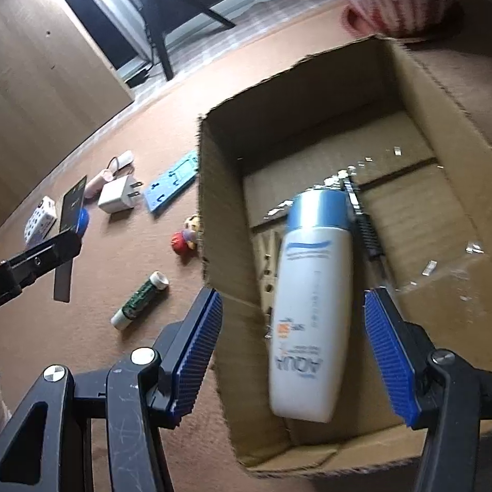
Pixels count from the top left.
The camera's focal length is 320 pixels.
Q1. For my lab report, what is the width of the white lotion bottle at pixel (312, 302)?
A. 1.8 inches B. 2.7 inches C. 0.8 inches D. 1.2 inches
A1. A

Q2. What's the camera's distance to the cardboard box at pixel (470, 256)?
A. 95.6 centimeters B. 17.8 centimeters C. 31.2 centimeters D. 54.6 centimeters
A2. B

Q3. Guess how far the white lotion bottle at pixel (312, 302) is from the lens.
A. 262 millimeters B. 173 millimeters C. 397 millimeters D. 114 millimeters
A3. B

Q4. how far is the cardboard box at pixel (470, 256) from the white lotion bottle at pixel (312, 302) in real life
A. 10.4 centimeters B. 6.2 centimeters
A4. A

